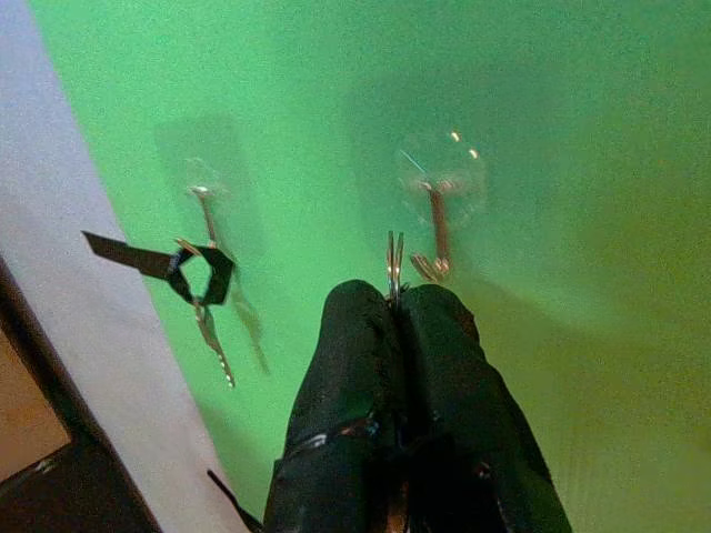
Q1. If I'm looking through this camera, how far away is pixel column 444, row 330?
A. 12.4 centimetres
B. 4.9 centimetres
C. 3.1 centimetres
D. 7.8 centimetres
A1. D.

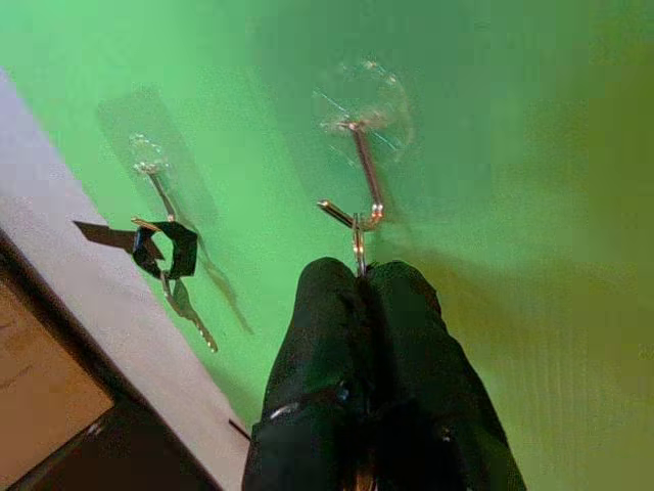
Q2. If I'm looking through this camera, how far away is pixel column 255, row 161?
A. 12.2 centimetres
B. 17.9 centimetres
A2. A.

